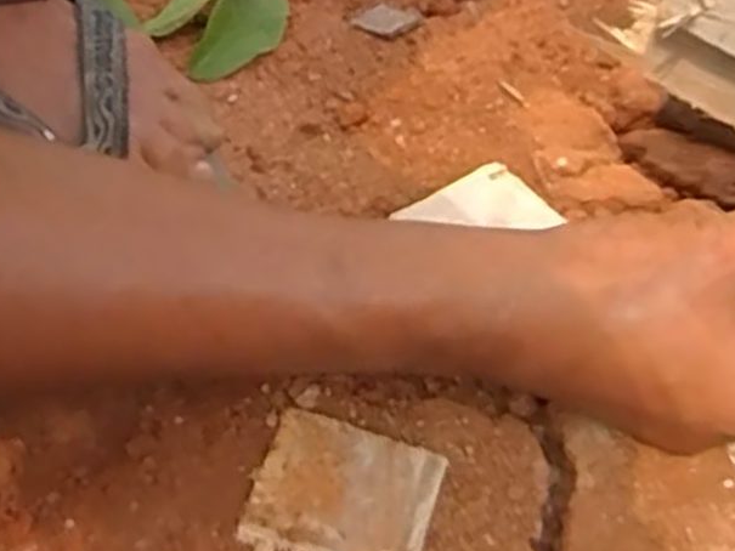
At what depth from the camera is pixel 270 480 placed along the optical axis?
315mm

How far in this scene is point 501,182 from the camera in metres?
0.422

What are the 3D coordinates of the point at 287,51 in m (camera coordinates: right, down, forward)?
(-0.039, -0.109, 0.484)

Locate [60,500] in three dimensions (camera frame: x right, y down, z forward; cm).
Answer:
(-9.9, 7.2, 30.7)

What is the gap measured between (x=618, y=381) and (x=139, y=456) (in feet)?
0.523

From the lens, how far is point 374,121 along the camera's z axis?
0.453m

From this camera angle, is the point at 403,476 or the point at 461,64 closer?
the point at 403,476

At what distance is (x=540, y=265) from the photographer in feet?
0.949

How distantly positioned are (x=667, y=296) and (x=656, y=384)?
0.027 metres

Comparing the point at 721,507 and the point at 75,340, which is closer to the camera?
the point at 75,340

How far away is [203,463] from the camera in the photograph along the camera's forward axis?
1.072 feet

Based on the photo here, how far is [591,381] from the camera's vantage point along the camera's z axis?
0.295 meters

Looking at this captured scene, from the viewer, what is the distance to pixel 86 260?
9.69 inches

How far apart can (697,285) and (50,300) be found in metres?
0.186

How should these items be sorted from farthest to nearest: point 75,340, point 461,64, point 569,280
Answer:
point 461,64
point 569,280
point 75,340

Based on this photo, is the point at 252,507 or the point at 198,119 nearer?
the point at 252,507

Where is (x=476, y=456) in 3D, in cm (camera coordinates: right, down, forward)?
(3.8, 6.3, 33.5)

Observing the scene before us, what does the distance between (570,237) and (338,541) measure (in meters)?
0.119

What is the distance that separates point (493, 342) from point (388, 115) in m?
0.195

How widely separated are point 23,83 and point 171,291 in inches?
5.62

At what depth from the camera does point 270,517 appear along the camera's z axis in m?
0.304

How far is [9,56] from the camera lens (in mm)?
353

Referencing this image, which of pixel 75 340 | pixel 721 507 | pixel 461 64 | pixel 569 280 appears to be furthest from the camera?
pixel 461 64
